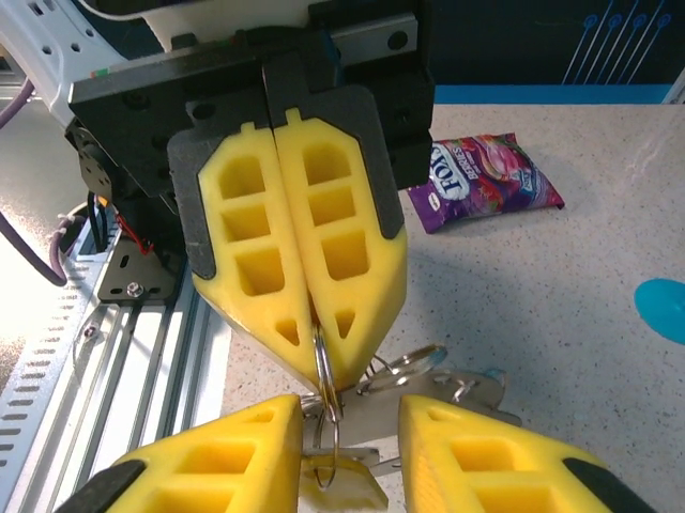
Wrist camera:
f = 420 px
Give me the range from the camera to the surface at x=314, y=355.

94 mm

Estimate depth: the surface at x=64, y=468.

295 mm

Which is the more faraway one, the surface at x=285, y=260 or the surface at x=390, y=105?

the surface at x=390, y=105

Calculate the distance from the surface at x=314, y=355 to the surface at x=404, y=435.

25 mm

